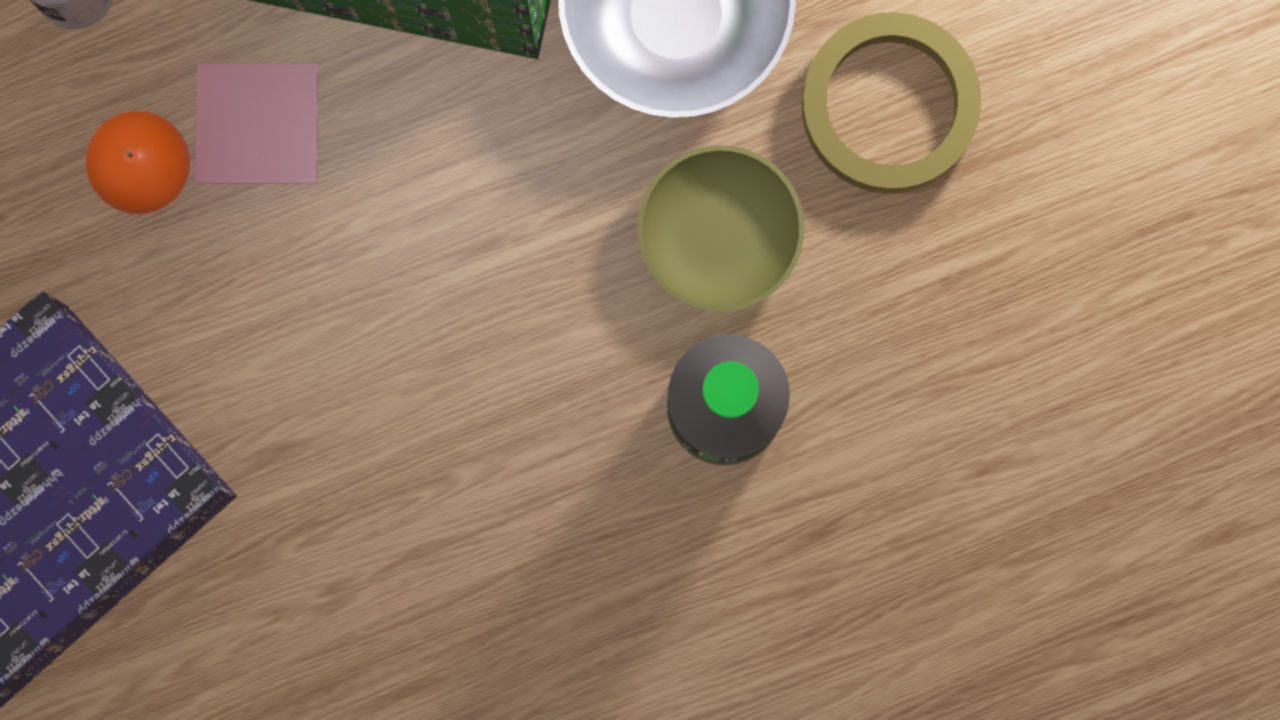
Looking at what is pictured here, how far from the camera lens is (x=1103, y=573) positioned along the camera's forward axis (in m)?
1.939

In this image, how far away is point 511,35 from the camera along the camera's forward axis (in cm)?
190.2

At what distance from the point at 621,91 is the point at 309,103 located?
0.605 feet

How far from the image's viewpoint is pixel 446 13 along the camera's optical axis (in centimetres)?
187.5

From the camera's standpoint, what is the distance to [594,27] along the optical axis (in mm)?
1952

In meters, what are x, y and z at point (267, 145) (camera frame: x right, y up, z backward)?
(-0.217, 0.125, -1.959)

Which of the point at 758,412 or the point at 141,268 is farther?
the point at 141,268

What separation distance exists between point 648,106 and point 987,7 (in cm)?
21.2

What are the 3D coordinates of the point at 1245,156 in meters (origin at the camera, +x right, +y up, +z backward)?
(0.354, 0.119, -1.960)

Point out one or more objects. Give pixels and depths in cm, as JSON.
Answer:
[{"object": "tile", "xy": [256, 123], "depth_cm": 196.0}]

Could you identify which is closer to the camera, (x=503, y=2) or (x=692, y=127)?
(x=503, y=2)

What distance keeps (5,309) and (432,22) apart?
0.990ft

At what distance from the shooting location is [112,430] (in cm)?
186.2

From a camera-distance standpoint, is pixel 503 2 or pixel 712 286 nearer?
pixel 503 2

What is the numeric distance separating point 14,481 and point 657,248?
390mm

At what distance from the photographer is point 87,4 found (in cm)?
192.0

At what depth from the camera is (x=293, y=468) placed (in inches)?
76.56

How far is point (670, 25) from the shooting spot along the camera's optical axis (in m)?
1.963
